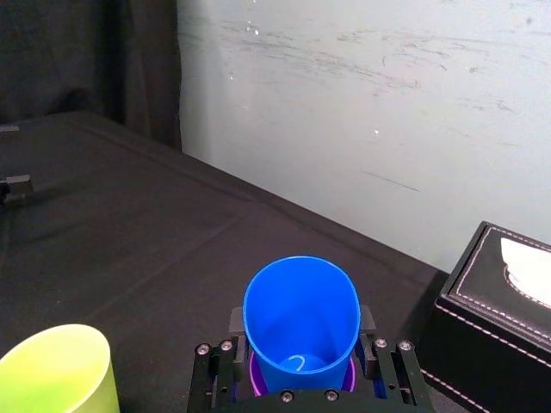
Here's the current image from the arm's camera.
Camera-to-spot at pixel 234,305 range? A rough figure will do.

343 millimetres

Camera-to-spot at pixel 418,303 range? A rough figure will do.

355 millimetres

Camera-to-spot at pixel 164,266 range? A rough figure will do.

383 millimetres

